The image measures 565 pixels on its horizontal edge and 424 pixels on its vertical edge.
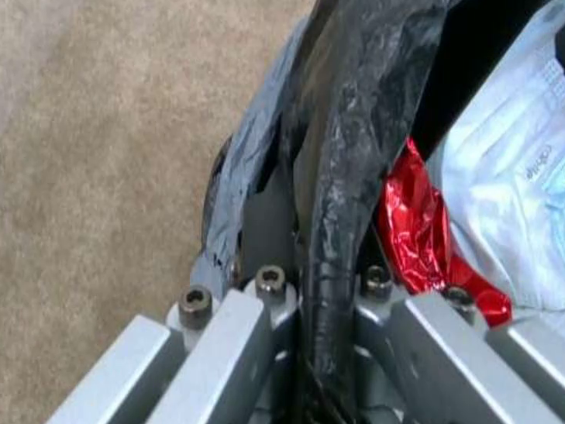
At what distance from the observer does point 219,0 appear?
2.082 feet

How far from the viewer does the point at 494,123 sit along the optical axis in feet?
0.620

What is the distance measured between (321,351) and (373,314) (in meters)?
0.015

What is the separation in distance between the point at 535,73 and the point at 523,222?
5.6 cm

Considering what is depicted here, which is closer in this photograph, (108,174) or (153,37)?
(108,174)

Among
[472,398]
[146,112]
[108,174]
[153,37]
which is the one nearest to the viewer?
[472,398]

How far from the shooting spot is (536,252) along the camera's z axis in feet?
0.621

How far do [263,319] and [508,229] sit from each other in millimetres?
154

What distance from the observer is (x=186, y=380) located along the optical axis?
69 millimetres

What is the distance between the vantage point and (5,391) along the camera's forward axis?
13.37 inches

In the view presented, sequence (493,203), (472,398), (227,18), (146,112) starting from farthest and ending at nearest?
(227,18) > (146,112) > (493,203) > (472,398)

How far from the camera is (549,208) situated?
19.4cm

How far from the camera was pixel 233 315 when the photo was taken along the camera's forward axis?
8.3cm

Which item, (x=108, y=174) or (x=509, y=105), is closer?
(x=509, y=105)

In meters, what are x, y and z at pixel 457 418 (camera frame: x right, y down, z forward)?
(0.032, 0.029, 0.073)

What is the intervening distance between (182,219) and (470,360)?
0.415 meters

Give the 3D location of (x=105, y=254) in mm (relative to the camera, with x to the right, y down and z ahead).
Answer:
(-198, 36, 414)

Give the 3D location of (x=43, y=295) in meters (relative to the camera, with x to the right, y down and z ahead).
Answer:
(-0.248, 0.065, 0.380)

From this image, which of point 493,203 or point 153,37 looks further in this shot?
point 153,37

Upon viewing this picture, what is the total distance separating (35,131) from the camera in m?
0.446

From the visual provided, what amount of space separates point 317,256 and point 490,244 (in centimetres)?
13.1

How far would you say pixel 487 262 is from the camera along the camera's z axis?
0.188 meters
